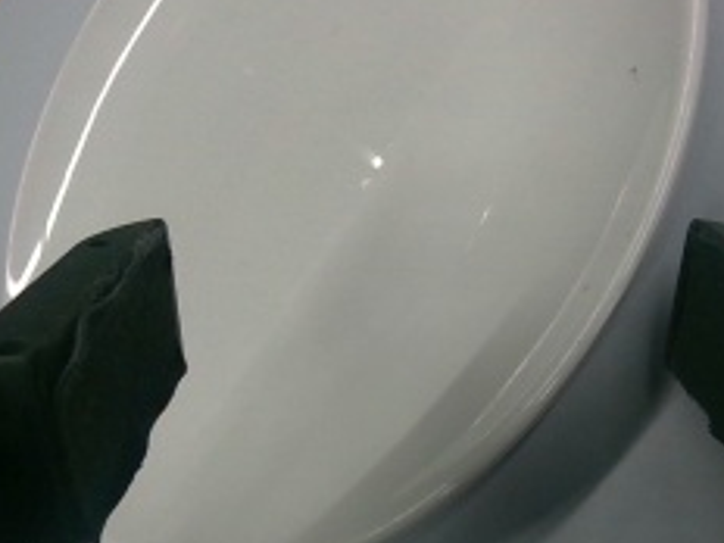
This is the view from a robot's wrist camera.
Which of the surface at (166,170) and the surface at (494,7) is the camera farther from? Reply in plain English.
The surface at (166,170), it's more distant.
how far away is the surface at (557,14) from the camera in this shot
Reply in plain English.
Looks like 5.5 in.
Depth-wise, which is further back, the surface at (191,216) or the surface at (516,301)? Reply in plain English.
That would be the surface at (191,216).
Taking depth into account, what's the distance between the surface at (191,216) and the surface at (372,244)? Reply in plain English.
Best guess: 2.7 in.
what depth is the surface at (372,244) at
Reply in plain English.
The camera is 5.9 in from the surface at (372,244).
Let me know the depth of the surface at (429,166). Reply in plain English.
About 5.8 in.
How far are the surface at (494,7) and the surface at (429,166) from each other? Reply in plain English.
My estimate is 1.5 in.
